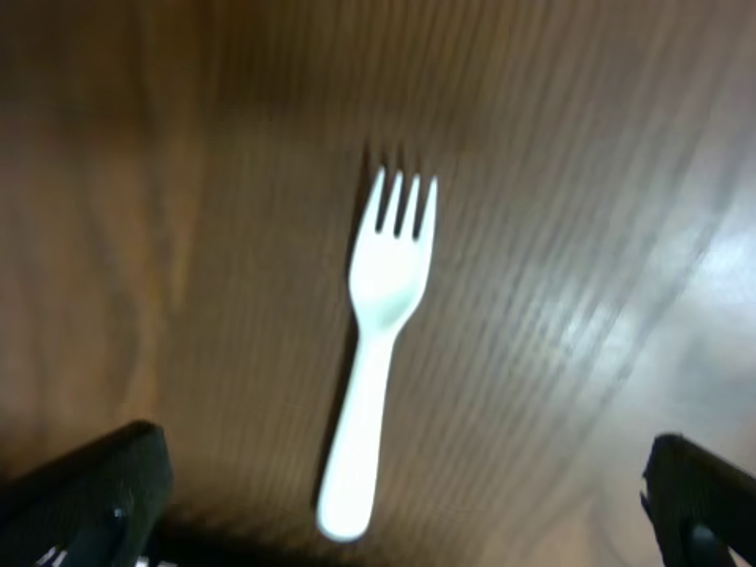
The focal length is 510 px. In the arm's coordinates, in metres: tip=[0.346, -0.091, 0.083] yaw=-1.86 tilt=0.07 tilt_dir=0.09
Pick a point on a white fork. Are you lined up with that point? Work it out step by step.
White fork: at (388, 274)
Where the gripper would land: (411, 292)
Error right in the picture ≈ -0.008 m
Error up in the picture ≈ 0.006 m
Picture right, in the arm's axes = (cos(yaw), sin(yaw)) = (cos(-1.86), sin(-1.86)) = (-0.285, -0.958)
Picture up, in the arm's axes = (-sin(yaw), cos(yaw)) = (0.958, -0.285)
Move = error right × picture right + error up × picture up = -0.008 × (-0.285, -0.958) + 0.006 × (0.958, -0.285) = (0.008, 0.006) m
Target = tip + move = (0.346, -0.091) + (0.008, 0.006) = (0.354, -0.085) m
Length of the move = √(0.008² + 0.006²) = 0.010 m
Lined up (within 0.02 m)? 0.010 < 0.02, so yes
